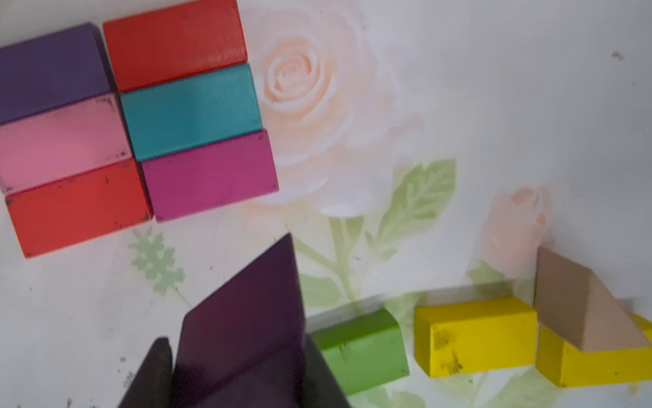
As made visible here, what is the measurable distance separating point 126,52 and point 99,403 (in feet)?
0.569

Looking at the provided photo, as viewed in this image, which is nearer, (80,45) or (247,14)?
(80,45)

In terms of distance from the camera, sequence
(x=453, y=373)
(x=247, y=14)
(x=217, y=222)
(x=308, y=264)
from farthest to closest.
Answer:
(x=453, y=373)
(x=308, y=264)
(x=217, y=222)
(x=247, y=14)

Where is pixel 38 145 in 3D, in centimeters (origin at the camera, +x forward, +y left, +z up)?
(14.3, 12.8, 2.3)

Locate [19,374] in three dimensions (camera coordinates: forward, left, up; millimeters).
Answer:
(177, 158, -85)

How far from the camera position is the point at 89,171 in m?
0.153

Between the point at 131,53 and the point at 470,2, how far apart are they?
17.2cm

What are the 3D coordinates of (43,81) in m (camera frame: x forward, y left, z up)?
(0.138, 0.124, 0.050)

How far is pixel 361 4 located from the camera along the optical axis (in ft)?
0.613

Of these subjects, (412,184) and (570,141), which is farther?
(570,141)

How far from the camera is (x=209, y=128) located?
0.166m

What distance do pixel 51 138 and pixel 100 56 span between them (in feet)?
0.138

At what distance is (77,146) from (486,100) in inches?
8.24

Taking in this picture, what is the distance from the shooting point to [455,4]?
20.2 cm

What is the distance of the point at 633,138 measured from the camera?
0.254 meters

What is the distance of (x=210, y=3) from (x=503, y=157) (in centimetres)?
17.5

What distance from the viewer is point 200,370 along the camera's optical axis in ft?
0.286

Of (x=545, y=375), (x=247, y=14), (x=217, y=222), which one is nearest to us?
(x=247, y=14)

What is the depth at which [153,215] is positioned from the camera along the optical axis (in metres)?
0.170

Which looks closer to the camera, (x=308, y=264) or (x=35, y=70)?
(x=35, y=70)

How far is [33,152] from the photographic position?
14.3cm

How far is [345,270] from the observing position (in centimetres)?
22.0

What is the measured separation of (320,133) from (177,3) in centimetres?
9.3
